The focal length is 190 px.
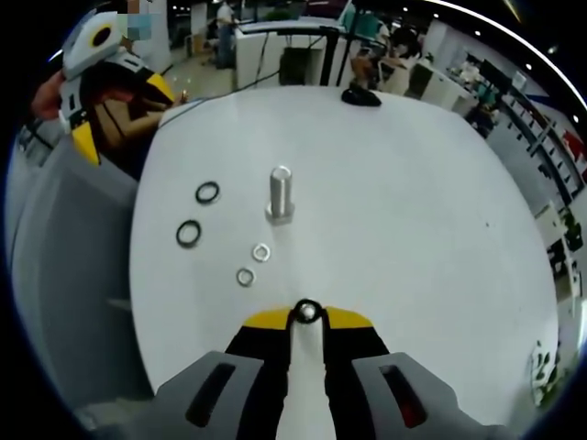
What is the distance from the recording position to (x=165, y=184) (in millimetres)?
227

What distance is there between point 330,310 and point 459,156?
0.53 metres

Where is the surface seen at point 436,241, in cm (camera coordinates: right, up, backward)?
(19.0, -2.4, -22.4)

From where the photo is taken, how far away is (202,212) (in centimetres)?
21.3

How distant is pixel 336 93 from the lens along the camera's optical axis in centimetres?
40.7

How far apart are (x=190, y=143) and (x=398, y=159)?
36.0 cm

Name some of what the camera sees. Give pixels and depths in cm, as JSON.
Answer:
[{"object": "small bolt", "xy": [307, 313], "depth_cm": 12.4}, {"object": "large bolt", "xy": [279, 194], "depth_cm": 17.7}]

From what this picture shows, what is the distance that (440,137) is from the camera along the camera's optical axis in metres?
0.39

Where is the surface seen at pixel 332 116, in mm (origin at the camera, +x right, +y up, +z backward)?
(64, 212, -340)

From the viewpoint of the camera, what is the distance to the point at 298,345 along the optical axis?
0.509 ft

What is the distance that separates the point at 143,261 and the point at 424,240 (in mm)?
355

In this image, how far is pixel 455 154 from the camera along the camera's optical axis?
1.176 feet

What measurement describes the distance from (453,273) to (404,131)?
0.32 m

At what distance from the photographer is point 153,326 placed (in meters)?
0.14

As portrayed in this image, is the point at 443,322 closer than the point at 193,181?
Yes

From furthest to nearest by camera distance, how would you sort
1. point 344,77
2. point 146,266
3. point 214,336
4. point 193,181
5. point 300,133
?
point 344,77, point 300,133, point 193,181, point 146,266, point 214,336

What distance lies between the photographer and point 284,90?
389mm

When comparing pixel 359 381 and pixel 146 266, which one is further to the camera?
pixel 146 266
